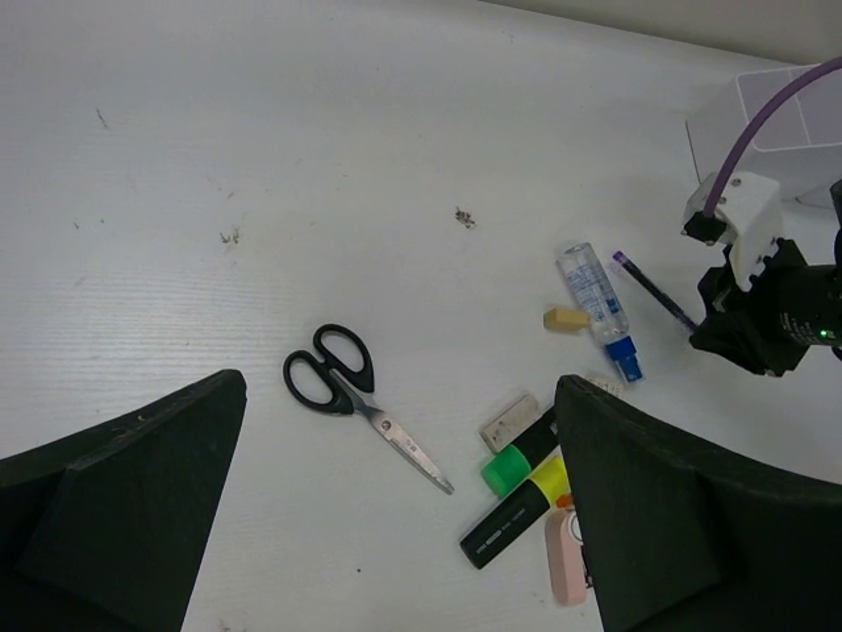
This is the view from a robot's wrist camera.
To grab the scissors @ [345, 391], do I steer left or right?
left

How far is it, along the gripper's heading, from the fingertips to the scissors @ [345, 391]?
4.7 in

